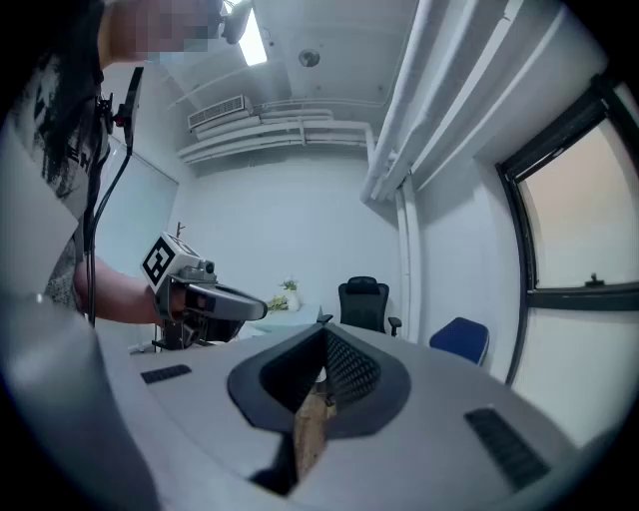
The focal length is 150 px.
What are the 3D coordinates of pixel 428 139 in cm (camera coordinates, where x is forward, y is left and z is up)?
(75.2, -71.1, 75.9)

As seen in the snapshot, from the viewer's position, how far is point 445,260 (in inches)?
40.18

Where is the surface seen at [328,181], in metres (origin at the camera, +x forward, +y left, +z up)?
(1.878, -0.076, 0.927)

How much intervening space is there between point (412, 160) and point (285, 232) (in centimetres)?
151.2

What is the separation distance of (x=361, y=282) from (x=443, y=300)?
770 millimetres

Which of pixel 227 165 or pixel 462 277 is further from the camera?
pixel 227 165

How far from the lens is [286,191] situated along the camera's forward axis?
1889mm

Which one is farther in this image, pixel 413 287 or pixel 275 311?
pixel 275 311

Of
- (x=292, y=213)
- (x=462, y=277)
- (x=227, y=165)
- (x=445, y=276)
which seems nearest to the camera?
(x=462, y=277)

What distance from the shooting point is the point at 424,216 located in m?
1.317

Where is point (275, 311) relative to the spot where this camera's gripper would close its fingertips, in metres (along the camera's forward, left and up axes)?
(1.215, 0.443, -0.511)

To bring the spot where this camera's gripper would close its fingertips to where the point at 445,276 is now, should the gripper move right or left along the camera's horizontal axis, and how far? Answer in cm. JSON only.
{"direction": "right", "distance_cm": 98.9}

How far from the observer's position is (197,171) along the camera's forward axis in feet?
6.816

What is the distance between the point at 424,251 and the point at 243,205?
2.274 metres

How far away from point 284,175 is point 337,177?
743mm

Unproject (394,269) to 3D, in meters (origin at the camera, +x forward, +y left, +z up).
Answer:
(1.674, -0.842, -0.216)

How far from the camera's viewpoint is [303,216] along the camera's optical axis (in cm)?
182.3

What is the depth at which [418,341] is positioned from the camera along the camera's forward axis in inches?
50.28

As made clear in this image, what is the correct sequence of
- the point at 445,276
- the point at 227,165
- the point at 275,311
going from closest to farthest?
the point at 445,276 < the point at 275,311 < the point at 227,165

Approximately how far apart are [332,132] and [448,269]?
6.463 ft

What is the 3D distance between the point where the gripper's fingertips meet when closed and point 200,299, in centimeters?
16.1

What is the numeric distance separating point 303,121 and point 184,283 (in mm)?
2027

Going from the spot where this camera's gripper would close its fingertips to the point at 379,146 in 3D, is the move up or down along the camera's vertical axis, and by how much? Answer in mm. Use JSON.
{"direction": "up", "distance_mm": 844}

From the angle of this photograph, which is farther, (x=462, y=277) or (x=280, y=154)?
(x=280, y=154)

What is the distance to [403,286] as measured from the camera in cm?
129.3

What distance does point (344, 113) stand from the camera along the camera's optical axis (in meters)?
1.585

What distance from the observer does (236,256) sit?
179.4 centimetres
